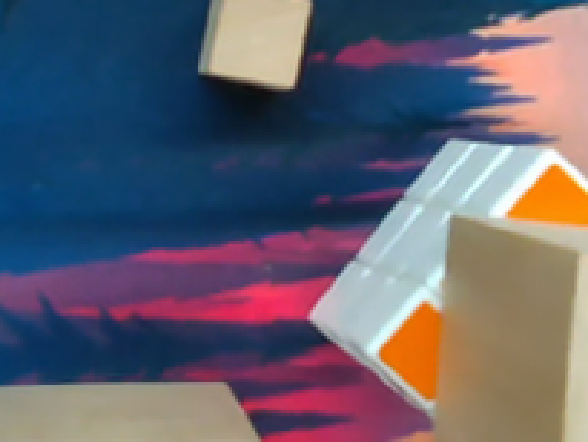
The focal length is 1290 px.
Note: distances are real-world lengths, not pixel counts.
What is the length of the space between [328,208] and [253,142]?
24 millimetres

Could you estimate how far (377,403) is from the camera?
31.9cm

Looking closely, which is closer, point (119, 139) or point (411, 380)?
point (411, 380)

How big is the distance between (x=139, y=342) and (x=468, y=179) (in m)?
0.085

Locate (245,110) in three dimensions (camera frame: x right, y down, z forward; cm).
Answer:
(-1.1, -2.6, 30.6)

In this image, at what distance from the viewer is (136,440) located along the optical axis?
25.2 cm

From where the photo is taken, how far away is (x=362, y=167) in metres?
0.313

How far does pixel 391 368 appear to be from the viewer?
0.855 ft

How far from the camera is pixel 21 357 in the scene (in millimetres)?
301

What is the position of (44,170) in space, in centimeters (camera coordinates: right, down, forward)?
(-5.8, -1.2, 29.8)

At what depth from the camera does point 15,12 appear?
293 millimetres

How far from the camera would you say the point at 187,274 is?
307mm

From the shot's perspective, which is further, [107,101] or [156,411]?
[107,101]

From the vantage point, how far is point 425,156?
31.6 cm

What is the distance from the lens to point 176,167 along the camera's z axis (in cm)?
30.4

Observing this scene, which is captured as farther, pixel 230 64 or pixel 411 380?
pixel 230 64

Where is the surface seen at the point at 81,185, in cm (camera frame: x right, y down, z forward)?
(-4.9, -0.8, 30.0)

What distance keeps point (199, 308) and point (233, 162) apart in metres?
0.036

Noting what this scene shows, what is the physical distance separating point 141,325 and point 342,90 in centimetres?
7.3

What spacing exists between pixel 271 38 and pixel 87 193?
0.057 meters

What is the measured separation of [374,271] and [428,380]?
0.040m
